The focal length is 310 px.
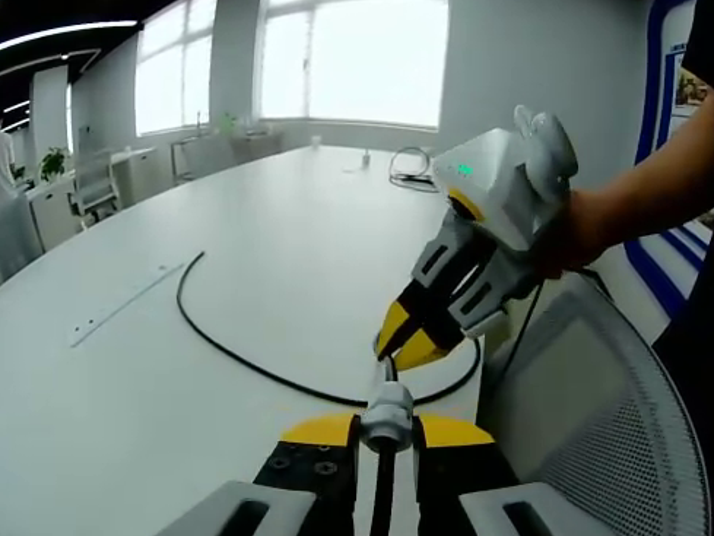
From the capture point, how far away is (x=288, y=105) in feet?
8.59

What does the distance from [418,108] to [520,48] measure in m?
0.98

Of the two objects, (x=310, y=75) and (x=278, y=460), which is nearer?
(x=278, y=460)

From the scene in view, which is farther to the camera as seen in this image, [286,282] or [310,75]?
[310,75]

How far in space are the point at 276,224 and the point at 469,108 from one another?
6.383ft

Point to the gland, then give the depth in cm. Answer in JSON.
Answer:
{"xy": [387, 415], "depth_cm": 10.6}

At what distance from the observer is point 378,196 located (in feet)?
3.31

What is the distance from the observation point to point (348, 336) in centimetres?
42.3

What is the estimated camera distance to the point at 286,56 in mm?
2384

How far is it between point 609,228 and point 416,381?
27.1cm

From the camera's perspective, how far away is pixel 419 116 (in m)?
2.25

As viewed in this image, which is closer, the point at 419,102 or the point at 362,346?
the point at 362,346

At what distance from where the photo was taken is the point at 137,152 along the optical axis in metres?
2.75

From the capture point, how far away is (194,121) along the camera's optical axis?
3084 millimetres

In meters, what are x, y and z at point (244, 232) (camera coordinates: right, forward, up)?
(-0.277, 0.723, 0.087)

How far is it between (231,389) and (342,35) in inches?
110.43

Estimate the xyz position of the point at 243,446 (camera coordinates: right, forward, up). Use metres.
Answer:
(-0.121, 0.264, -0.180)

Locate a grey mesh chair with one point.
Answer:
(599,421)

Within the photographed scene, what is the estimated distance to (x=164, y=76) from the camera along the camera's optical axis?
2957 millimetres
